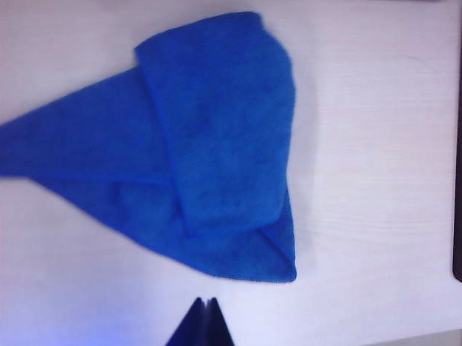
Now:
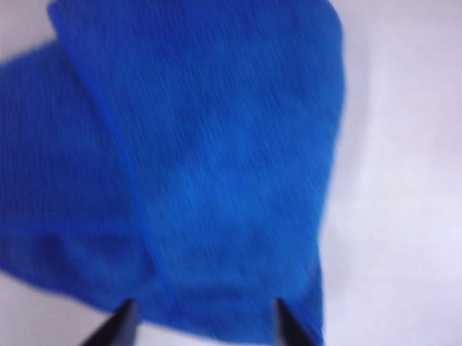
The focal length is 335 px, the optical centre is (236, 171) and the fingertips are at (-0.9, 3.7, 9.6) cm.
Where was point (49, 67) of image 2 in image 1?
[130, 81]
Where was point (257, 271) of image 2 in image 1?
[244, 205]
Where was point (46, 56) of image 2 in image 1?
[128, 75]
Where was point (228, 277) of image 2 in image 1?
[225, 210]
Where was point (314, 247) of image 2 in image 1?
[282, 189]
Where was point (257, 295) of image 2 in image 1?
[244, 221]
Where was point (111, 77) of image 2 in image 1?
[163, 87]
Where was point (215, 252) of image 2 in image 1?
[217, 192]
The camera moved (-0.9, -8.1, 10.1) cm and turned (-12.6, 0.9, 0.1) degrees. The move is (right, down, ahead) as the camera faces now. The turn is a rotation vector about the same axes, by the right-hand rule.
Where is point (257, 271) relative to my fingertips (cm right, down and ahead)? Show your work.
In image 1: (244, 205)
Lens distortion: small
Without the rotation = (244, 205) rotated by (12.6, -0.9, -0.1) degrees = (239, 131)
Shift in y = 131 - 271 = -140 px
Pixels from centre = 131 - 171 = -40 px
Depth = (focal length * move down - pixels from centre * move ahead) / shift = (335 * (-8.1) - (-40) * 10.1) / (-140) = (-2713.5 - (-404)) / (-140) = -2309.5 / (-140) = 16.5 cm
Right of the camera = (x - centre x) * depth / focal length = (257 - 236) * 16.5 / 335 = 1.0 cm
Down from the camera = (y - centre y) * depth / focal length = (271 - 171) * 16.5 / 335 = 4.9 cm
From the fingertips = (right, down, depth) - fingertips = (1.0, 4.9, 16.5) - (-0.9, 3.7, 9.6) = (1.9, 1.2, 6.9) cm
Is that point where the fingertips would close? no
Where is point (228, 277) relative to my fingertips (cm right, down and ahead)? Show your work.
In image 1: (225, 210)
Lens distortion: small
Without the rotation = (225, 210) rotated by (12.6, -0.9, -0.1) degrees = (220, 136)
Shift in y = 136 - 277 = -141 px
Pixels from centre = 136 - 171 = -35 px
Depth = (focal length * move down - pixels from centre * move ahead) / shift = (335 * (-8.1) - (-35) * 10.1) / (-141) = (-2713.5 - (-353.5)) / (-141) = -2360 / (-141) = 16.7 cm
Right of the camera = (x - centre x) * depth / focal length = (228 - 236) * 16.7 / 335 = -0.4 cm
Down from the camera = (y - centre y) * depth / focal length = (277 - 171) * 16.7 / 335 = 5.3 cm
From the fingertips = (right, down, depth) - fingertips = (-0.4, 5.3, 16.7) - (-0.9, 3.7, 9.6) = (0.5, 1.6, 7.1) cm
Is that point where the fingertips would close? no
